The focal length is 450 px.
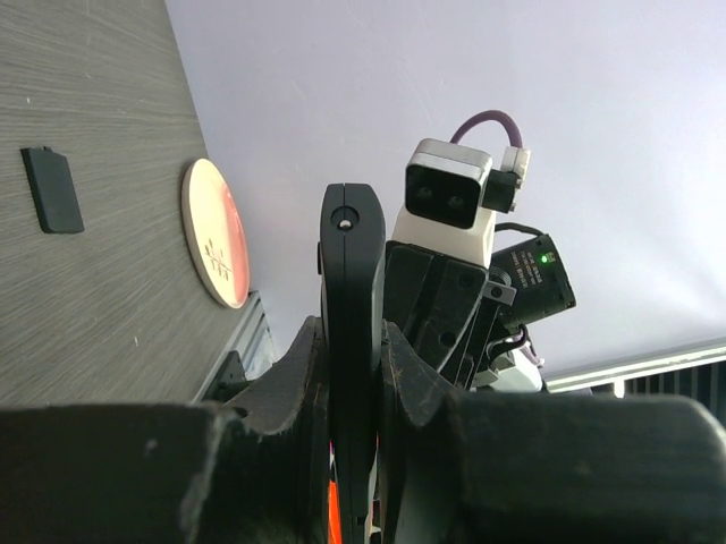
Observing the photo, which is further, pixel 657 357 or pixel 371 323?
pixel 657 357

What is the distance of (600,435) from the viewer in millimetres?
33

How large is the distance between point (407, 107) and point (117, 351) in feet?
1.813

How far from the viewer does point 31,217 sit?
11.04 inches

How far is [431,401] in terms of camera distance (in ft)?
0.257

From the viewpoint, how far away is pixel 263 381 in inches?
3.56

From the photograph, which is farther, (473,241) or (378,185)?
(378,185)

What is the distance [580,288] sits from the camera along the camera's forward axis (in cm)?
81.8

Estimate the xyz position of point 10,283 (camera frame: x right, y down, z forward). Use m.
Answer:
(-0.204, 0.005, 0.254)

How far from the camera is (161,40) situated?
57.1cm

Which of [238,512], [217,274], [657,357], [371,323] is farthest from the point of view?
[657,357]

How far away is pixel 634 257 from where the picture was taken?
2.647 feet

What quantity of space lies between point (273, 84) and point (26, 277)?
51.0 centimetres

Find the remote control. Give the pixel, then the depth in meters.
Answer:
(349,261), 0.092 meters

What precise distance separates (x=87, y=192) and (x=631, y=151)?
2.597 feet

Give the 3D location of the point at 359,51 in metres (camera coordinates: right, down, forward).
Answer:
(-0.008, -0.340, 0.675)

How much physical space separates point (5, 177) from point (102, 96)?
165 mm

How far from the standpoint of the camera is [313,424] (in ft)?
0.231
